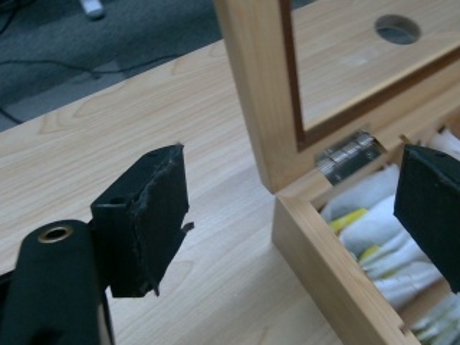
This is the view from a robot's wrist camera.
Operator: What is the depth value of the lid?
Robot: It's 0.308 m away.
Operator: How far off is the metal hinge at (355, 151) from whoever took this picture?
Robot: I'd say 0.170 m.
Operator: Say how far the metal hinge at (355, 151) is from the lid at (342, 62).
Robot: Roughly 0.171 m.
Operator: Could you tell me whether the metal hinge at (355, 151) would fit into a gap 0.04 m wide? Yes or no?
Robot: Yes
